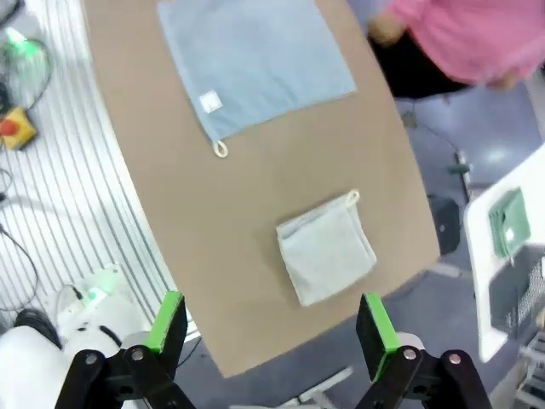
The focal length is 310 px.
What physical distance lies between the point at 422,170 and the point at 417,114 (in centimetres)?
36.2

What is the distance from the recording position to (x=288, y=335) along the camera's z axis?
60.4 centimetres

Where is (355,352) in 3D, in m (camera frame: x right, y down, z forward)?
(0.484, 0.843, 1.665)

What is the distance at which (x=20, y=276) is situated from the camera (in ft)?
1.834

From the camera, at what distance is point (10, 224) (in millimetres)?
551

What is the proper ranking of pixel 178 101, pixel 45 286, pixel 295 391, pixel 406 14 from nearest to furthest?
pixel 178 101 → pixel 45 286 → pixel 406 14 → pixel 295 391

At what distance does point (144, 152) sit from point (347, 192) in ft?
1.341

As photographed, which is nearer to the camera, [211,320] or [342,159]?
[211,320]

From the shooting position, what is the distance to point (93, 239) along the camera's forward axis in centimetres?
61.6

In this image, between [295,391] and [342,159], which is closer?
[342,159]

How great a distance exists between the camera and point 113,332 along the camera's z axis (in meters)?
0.481

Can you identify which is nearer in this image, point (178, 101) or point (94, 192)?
point (178, 101)

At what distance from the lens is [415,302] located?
1.764m

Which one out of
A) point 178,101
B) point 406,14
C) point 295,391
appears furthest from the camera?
point 295,391

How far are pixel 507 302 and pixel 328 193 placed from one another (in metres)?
0.692

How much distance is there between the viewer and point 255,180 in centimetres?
57.6

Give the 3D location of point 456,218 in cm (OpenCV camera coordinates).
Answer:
(88.3, 3.9, 131.5)

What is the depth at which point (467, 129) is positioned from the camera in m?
1.889

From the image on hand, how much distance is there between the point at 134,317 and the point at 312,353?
4.100ft

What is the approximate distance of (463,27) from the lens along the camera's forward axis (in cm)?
57.1

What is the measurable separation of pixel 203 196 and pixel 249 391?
1.402 m

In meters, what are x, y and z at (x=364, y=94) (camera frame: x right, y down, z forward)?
(0.201, -0.261, 0.640)

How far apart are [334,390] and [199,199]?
1639mm
